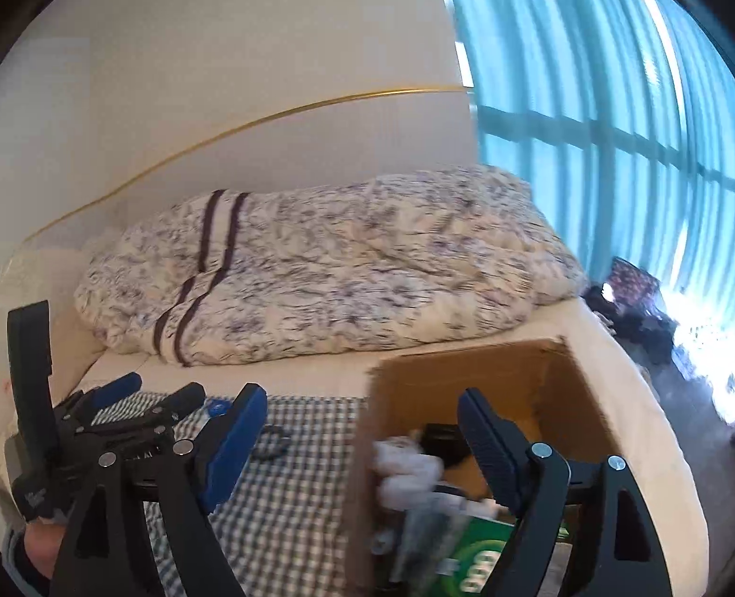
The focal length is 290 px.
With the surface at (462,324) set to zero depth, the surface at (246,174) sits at 67cm.
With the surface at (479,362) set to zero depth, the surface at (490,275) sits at 21cm.
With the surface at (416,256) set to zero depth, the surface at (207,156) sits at 50cm.
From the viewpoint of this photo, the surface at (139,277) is 80cm away.
